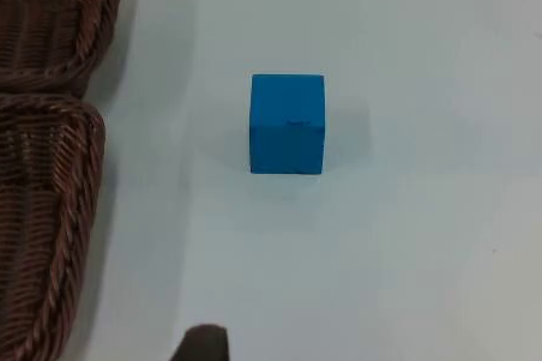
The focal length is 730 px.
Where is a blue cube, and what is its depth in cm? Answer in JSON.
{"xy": [288, 119], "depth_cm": 46.6}
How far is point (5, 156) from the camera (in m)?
0.471
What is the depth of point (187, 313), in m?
0.431
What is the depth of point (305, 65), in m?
0.572
